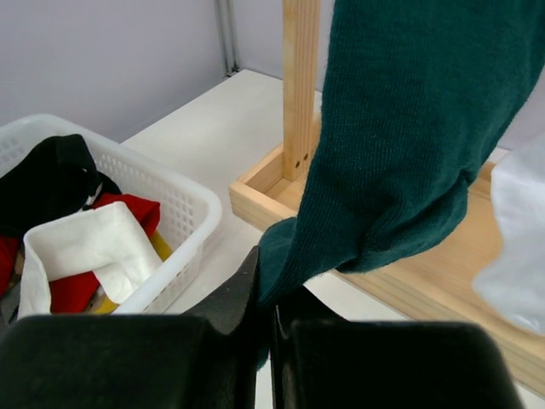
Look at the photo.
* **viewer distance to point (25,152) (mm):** 445
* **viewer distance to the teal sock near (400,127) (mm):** 81
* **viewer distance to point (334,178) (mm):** 82
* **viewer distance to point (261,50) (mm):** 738
